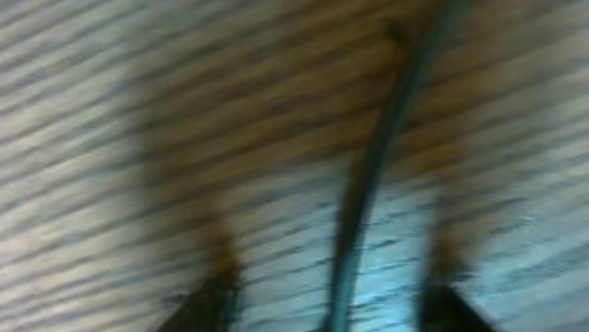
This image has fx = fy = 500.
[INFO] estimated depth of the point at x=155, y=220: 0.095 m
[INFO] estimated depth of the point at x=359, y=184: 0.085 m
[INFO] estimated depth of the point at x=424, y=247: 0.090 m
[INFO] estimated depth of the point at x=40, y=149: 0.091 m
